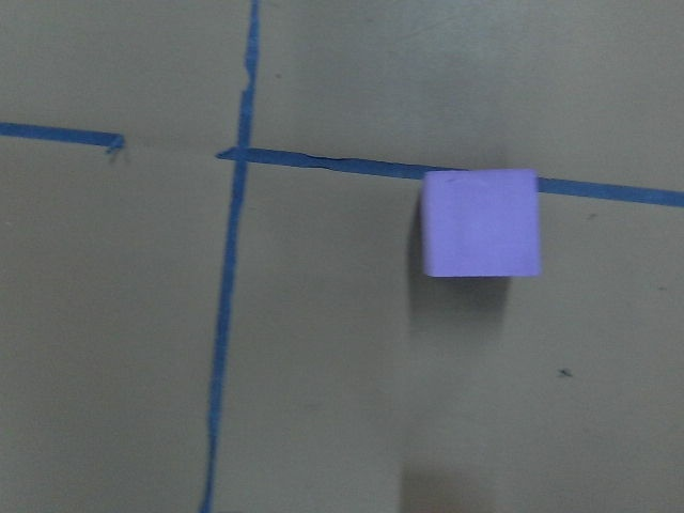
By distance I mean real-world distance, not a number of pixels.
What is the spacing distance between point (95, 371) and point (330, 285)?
187mm

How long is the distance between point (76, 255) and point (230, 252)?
0.119 meters

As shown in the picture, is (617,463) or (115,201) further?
(115,201)

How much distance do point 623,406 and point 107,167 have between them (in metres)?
0.397

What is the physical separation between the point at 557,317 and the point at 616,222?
7.3 centimetres

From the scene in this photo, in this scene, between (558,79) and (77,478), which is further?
(77,478)

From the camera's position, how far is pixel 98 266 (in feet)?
1.202

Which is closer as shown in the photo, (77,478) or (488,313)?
(488,313)

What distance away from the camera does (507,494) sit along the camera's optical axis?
1.094 feet

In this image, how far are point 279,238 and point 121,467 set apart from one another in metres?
0.206

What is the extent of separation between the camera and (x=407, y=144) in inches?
13.39

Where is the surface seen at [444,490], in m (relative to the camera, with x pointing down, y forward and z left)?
(0.161, 0.338, -0.069)

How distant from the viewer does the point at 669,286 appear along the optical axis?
322 mm

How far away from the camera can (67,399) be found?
14.47 inches

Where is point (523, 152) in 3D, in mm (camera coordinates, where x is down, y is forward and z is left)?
(-69, 331, -121)

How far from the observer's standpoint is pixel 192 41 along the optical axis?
1.170 ft

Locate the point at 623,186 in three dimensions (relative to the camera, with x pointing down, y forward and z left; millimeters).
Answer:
(-45, 324, -184)

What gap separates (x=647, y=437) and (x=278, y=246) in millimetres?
278

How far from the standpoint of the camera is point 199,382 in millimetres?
357

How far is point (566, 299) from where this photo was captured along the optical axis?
32.9 centimetres

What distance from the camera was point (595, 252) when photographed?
0.327 m
